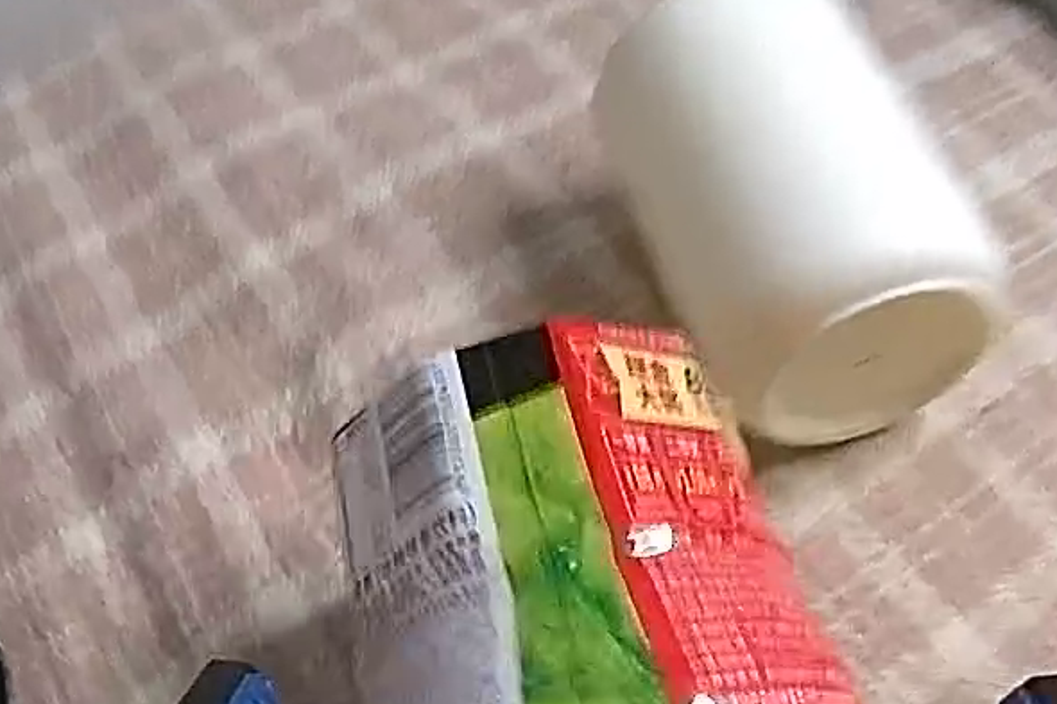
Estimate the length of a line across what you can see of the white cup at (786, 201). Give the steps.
Real span ≈ 10.8 cm
Opposite edges: (661, 5), (918, 406)
Apparent span = √((918 − 661)² + (406 − 5)²) = 476 px
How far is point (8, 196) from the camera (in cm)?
31.2
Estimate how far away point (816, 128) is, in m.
0.220
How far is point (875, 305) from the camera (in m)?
0.206
